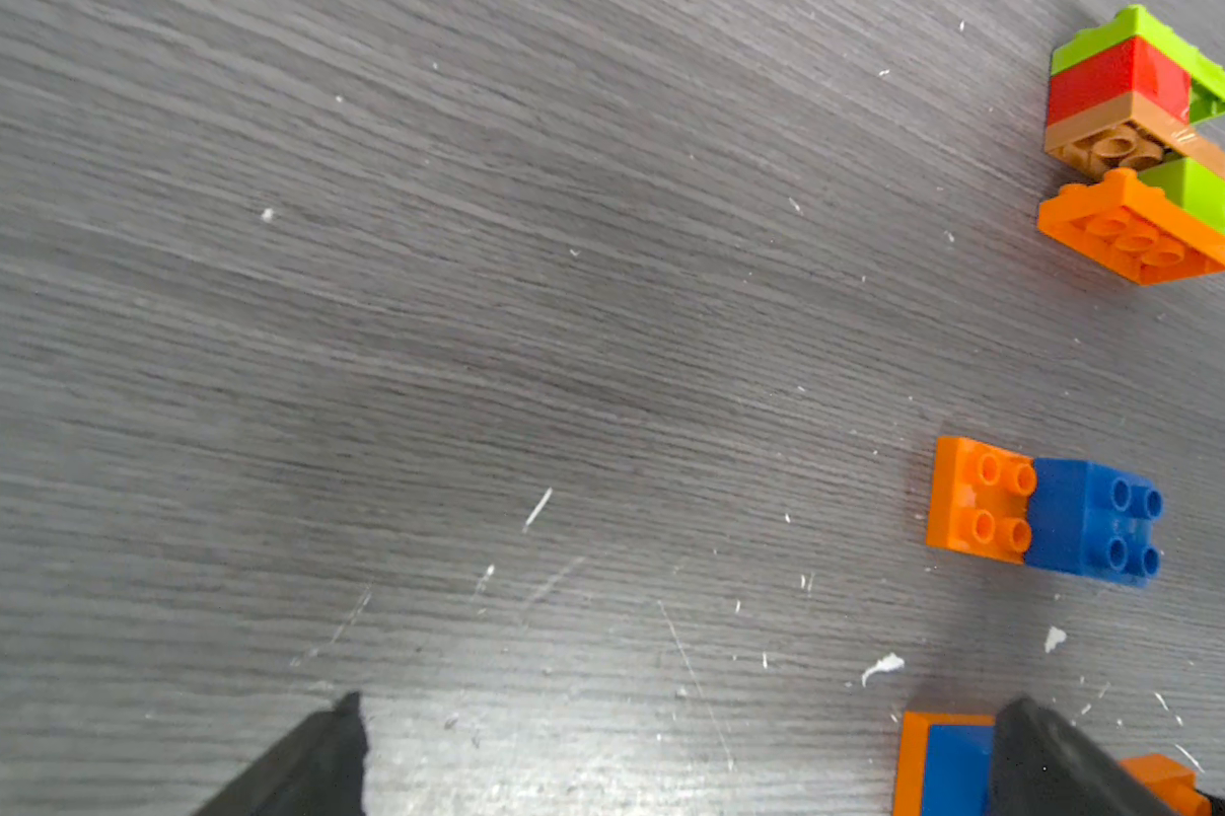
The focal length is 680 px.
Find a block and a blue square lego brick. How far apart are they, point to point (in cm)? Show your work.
Block: pixel (985, 479), depth ≈ 20.1 cm
Blue square lego brick: pixel (1092, 505), depth ≈ 19.9 cm
Offset across the image ≈ 3.1 cm
Depth offset = 20.1 - 19.9 = 0.2 cm
Straight-line distance = √(offset across the image² + depth offset²) = √(3.1² + 0.2²) = 3.1 cm
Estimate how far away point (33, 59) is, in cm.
12.3
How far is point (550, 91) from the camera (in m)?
0.166
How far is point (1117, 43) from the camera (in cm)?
23.1
